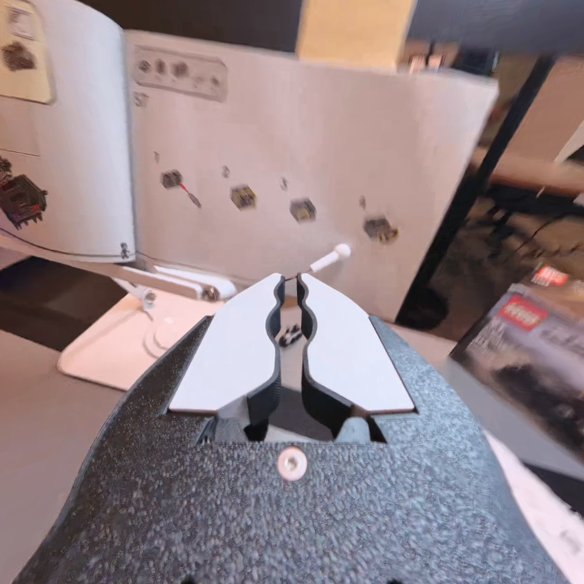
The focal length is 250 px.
Between the blurred box located at <518, 341> and the instruction booklet located at <284, 142>, the object deeper in the scene is the blurred box.
Relative to the camera, the spot at pixel <242, 132> sits at a depth of 5.1in.
The spot at pixel <281, 428> lies at roughly 9.9in from the camera.
The scene depth at the spot at pixel <556, 131> is 126.5in.
Relative to the camera, the spot at pixel <244, 326> sits at a depth of 3.6in.
From the lens, the spot at pixel <379, 337> is about 3.4in away.
